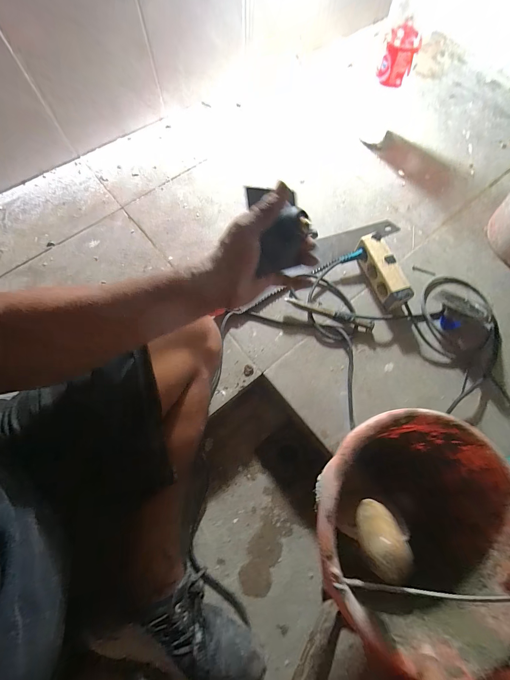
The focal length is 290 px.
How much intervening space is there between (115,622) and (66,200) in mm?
801

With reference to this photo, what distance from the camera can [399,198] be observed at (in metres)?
0.706

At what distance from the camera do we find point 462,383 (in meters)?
0.554

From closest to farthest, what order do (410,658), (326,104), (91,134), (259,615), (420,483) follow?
(410,658), (420,483), (259,615), (91,134), (326,104)

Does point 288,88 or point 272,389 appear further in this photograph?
point 288,88

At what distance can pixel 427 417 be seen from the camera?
1.158 feet

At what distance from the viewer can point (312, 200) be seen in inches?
27.53

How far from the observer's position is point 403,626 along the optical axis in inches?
12.22

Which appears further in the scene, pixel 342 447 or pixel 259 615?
pixel 259 615

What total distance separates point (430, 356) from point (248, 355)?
0.364m

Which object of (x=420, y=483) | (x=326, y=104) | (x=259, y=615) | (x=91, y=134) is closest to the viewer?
(x=420, y=483)

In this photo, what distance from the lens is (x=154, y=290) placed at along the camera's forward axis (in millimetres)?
308

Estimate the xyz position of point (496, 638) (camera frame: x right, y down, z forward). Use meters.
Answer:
(0.237, 0.292, 0.284)

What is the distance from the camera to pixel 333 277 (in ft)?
2.076

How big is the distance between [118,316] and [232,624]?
1.745 feet

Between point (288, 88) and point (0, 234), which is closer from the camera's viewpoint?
point (0, 234)

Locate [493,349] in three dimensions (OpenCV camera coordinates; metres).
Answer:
(0.468, 0.020, 0.569)

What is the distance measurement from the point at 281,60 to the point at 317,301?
64.8 centimetres

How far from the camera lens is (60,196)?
26.69 inches

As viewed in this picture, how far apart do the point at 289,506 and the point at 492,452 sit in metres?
0.368

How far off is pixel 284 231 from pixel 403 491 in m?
0.401

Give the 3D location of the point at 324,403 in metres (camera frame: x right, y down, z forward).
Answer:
(0.130, 0.119, 0.546)

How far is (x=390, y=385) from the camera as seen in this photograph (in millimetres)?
557
